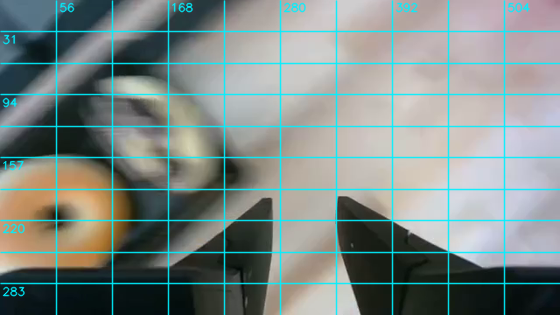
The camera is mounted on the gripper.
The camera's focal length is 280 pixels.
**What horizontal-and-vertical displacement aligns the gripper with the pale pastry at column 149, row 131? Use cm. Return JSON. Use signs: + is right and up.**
{"right_cm": -8.7, "up_cm": 1.5}

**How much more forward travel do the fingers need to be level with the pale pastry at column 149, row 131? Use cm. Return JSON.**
{"value_cm": 6.3}

